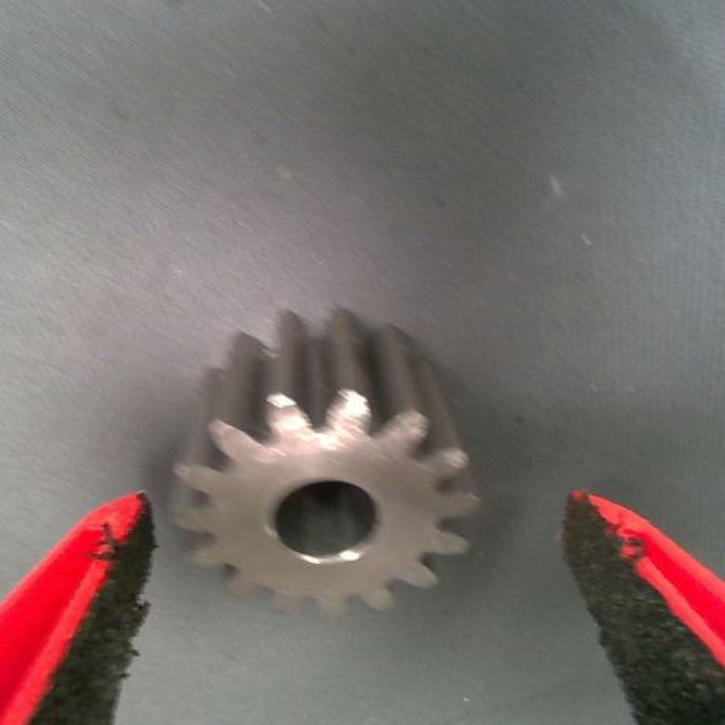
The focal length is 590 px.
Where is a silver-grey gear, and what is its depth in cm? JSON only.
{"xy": [319, 467], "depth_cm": 7.5}
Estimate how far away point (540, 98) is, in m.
0.075
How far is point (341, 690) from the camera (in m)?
0.141
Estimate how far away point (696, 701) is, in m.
0.064
